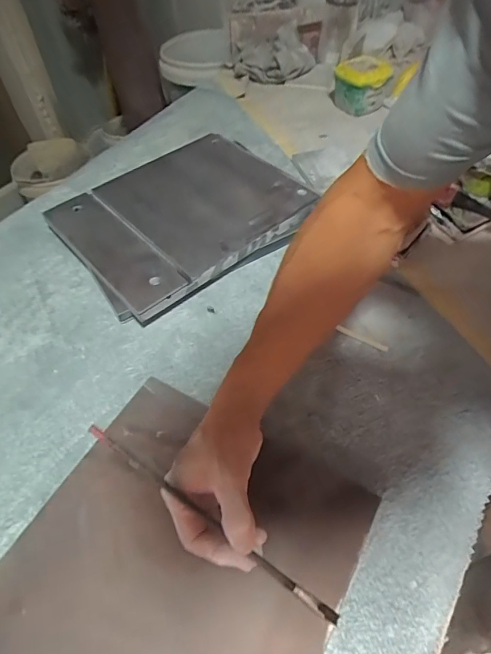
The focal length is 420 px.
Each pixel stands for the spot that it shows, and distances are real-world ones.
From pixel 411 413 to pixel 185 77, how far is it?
1.226m

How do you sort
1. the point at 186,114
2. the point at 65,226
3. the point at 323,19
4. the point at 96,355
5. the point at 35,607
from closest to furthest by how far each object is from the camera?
the point at 35,607 → the point at 96,355 → the point at 65,226 → the point at 186,114 → the point at 323,19

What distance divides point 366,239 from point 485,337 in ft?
0.876

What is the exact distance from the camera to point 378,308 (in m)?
0.553

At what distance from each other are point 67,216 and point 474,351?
620 mm

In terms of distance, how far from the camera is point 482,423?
476mm

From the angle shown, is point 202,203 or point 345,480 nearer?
point 345,480

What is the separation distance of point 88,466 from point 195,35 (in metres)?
1.444

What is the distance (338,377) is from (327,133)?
0.579 m

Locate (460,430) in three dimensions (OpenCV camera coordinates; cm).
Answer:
(24.2, 11.6, 47.0)

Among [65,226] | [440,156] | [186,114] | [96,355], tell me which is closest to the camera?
[440,156]

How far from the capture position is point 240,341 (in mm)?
557

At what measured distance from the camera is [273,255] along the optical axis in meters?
0.647

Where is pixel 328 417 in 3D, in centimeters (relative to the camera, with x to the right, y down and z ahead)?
(9.6, 10.4, 48.5)

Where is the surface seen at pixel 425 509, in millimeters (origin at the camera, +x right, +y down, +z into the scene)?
(181, 184, 421)

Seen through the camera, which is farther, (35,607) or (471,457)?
(471,457)

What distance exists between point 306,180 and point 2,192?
168.1cm

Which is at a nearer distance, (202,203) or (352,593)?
(352,593)

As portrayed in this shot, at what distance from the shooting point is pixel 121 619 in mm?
354

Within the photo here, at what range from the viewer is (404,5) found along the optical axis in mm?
1078

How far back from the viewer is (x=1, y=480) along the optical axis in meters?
0.456

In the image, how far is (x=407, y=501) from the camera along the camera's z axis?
426mm

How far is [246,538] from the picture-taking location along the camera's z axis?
319mm
